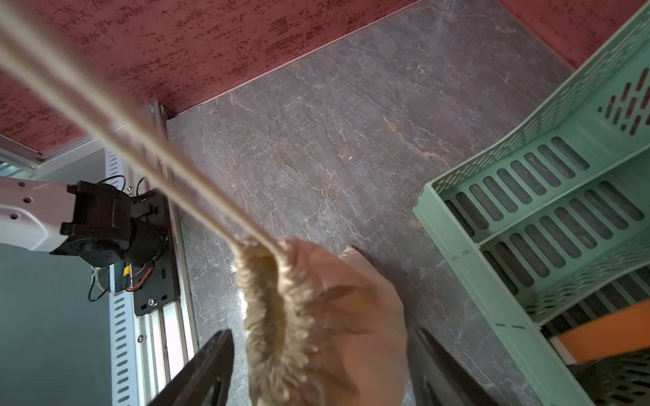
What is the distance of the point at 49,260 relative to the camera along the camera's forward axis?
43.2 centimetres

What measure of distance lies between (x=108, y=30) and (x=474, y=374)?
720 millimetres

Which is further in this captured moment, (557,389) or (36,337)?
(36,337)

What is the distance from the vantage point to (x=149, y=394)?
0.337 metres

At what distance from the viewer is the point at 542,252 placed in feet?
1.095

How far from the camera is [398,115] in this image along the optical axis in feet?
1.441

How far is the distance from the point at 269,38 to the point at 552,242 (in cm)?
59.4

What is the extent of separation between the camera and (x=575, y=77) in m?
0.242

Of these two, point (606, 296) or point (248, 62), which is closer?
point (606, 296)

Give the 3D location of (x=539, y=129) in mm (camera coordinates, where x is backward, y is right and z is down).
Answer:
(-341, 287, -92)

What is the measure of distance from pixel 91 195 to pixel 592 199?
0.654 metres

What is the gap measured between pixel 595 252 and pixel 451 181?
0.192 m

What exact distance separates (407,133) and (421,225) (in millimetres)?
152

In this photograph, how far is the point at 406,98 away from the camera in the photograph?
44.9 centimetres

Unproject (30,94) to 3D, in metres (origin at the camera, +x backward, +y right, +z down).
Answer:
(-0.433, -0.539, -0.184)

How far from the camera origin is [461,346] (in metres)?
0.312

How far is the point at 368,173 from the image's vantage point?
40.9 centimetres

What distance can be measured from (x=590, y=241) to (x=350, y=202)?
1.022ft

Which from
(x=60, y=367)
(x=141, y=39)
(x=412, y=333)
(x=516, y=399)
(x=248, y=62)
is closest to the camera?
(x=412, y=333)

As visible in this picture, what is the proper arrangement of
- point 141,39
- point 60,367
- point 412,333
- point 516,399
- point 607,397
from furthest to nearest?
1. point 141,39
2. point 60,367
3. point 516,399
4. point 607,397
5. point 412,333

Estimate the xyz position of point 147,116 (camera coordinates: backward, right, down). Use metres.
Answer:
(-0.526, -0.387, -0.176)

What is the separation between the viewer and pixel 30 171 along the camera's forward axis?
51.2cm

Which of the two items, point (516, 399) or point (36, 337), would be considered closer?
point (516, 399)
